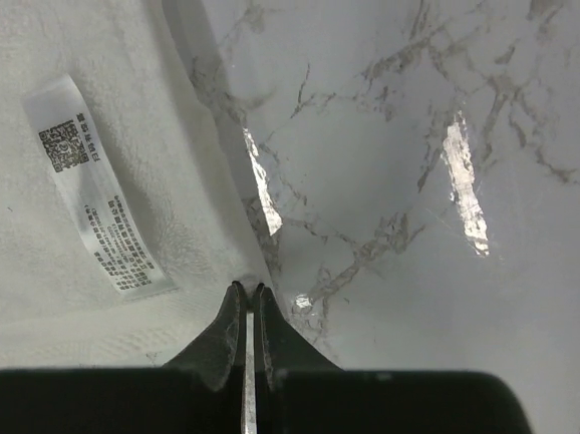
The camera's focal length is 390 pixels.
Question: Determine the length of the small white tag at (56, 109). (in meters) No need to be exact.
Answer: About 0.09 meters.

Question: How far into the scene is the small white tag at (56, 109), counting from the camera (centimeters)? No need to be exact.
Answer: 15 centimeters from the camera.

